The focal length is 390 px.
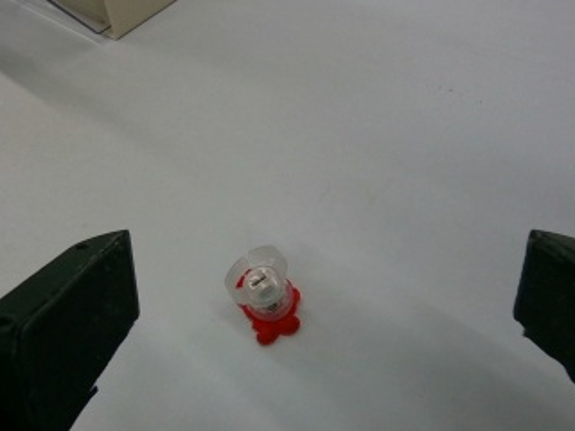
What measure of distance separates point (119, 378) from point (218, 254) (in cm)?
5.3

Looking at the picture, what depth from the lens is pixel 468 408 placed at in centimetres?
10.9

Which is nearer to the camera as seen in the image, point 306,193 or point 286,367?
point 286,367

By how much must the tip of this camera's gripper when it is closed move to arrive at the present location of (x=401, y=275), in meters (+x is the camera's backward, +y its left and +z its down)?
(-0.022, -0.030, 0.014)

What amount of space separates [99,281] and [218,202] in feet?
0.307

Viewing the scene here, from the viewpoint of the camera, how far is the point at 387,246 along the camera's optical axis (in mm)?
141

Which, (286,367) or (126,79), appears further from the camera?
(126,79)

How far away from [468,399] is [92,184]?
0.571ft

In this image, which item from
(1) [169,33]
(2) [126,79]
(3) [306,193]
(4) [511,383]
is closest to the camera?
(4) [511,383]

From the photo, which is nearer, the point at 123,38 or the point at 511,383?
the point at 511,383

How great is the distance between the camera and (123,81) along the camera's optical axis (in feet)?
0.752

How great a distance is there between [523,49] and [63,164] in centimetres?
23.6

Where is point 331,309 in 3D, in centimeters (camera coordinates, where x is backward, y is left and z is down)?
(-13.1, -1.5, 3.2)

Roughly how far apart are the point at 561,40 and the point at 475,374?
174 mm

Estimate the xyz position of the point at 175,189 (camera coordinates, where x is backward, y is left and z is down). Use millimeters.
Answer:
(-173, 50, -12)

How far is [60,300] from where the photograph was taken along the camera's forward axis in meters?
0.062

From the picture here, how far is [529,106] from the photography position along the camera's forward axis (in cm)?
16.9

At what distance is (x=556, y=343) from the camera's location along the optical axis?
3.07 inches

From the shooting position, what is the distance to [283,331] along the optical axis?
128 millimetres

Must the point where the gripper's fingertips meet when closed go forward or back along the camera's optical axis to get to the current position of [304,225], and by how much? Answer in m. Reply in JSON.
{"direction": "forward", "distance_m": 0.040}

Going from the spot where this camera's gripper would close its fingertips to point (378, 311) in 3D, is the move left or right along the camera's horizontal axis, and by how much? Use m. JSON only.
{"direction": "right", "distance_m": 0.021}

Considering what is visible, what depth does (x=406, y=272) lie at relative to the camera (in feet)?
0.443

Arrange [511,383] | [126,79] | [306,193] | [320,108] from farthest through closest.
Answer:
[126,79], [320,108], [306,193], [511,383]

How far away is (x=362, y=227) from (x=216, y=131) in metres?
0.088

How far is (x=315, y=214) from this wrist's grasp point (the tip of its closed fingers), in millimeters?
43

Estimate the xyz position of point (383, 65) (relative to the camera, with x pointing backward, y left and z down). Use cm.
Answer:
(-20.1, -5.0, -7.7)

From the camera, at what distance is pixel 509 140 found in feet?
0.526
